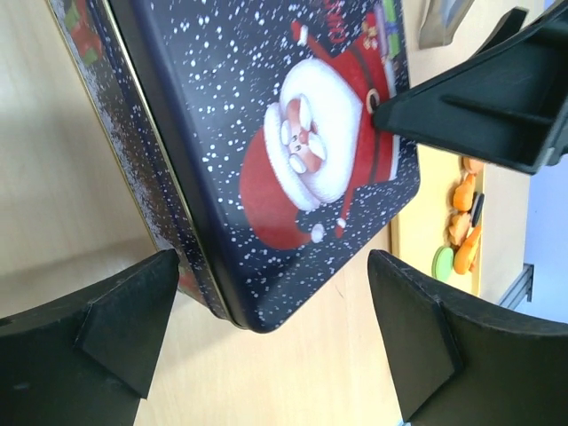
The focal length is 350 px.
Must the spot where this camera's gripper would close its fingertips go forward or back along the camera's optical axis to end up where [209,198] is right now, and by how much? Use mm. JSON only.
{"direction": "back", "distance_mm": 29}

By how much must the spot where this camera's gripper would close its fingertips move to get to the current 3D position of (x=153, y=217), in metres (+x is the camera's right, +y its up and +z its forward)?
(-0.056, 0.016, 0.012)

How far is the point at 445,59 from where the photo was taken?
376 millimetres

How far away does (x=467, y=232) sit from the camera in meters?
0.435

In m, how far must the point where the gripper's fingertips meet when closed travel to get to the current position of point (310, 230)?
0.021

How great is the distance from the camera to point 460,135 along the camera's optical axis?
0.573 ft

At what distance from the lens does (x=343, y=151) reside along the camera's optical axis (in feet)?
0.555

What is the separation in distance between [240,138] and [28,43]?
94 mm

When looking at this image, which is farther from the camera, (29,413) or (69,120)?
(69,120)

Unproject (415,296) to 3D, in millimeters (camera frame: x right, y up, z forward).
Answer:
(37, -22, 98)

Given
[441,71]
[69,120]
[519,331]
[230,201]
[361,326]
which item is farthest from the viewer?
[441,71]

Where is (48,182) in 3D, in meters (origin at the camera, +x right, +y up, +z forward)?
(-0.100, 0.015, 0.144)

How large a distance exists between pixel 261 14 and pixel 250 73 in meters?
0.022

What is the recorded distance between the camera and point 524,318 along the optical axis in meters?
0.077

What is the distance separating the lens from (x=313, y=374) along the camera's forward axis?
0.285 metres

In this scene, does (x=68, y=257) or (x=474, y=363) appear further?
(x=68, y=257)

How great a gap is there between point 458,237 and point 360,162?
30.1 centimetres

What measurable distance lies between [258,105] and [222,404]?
190 millimetres

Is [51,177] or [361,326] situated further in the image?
[361,326]

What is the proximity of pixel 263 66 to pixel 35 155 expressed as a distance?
9.9cm

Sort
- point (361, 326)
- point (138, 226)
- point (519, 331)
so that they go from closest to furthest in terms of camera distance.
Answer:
point (519, 331), point (138, 226), point (361, 326)

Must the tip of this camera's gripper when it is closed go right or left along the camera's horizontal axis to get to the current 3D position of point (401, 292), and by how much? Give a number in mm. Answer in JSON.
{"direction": "right", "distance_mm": 42}

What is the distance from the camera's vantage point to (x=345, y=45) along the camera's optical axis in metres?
0.162

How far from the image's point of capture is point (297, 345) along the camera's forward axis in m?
0.266

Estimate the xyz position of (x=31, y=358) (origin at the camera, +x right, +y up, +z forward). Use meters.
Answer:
(-0.048, -0.026, 0.065)

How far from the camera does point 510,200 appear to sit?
60.7cm

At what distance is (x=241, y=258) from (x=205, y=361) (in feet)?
0.365
